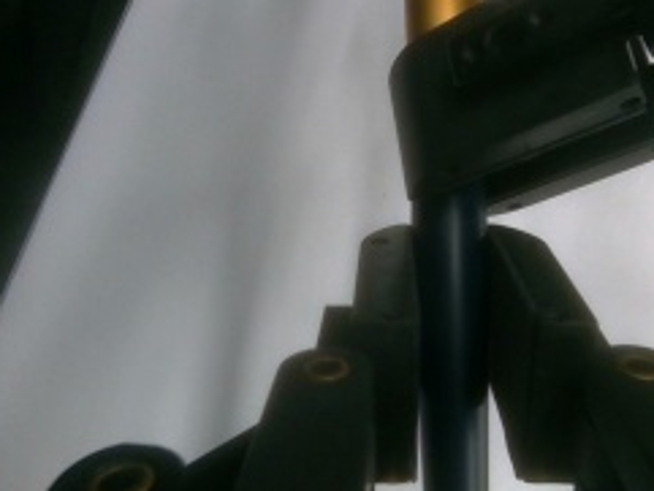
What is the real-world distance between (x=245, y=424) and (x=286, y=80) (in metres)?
0.087

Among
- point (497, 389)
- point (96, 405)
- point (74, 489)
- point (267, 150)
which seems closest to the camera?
point (74, 489)

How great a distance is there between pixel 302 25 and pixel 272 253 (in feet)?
0.207

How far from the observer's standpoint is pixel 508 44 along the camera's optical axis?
68 millimetres

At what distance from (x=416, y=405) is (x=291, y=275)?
0.080 m

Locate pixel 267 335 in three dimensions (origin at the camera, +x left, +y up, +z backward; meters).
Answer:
(0.014, -0.022, -0.146)

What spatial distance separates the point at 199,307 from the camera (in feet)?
0.454

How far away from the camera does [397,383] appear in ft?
0.239

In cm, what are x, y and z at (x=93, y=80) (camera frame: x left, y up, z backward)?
(4.9, 3.5, -13.1)

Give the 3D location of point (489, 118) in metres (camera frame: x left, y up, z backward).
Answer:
(-0.021, 0.016, -0.073)

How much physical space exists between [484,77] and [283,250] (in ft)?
0.288

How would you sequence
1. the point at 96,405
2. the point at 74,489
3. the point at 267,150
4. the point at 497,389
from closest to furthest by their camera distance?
the point at 74,489 < the point at 497,389 < the point at 96,405 < the point at 267,150

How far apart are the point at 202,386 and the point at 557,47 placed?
0.343 ft

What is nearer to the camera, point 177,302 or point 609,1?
point 609,1

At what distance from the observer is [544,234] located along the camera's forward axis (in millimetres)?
202

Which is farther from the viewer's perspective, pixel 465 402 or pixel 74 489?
pixel 465 402

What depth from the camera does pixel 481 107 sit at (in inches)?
2.86

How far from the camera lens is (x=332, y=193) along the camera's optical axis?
160mm

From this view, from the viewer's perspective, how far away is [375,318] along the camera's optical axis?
0.073m

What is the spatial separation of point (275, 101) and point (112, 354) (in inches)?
2.83

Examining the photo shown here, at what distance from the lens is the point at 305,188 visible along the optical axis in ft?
0.511

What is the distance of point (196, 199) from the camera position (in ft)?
0.462

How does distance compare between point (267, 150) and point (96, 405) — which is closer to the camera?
point (96, 405)
